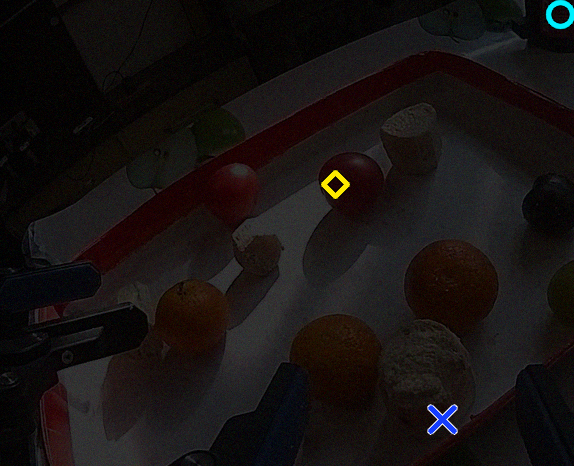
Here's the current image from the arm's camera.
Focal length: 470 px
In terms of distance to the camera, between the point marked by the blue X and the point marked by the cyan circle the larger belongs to the point marked by the cyan circle.
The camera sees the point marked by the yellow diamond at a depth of 232 mm.
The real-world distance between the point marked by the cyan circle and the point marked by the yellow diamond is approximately 222 mm.
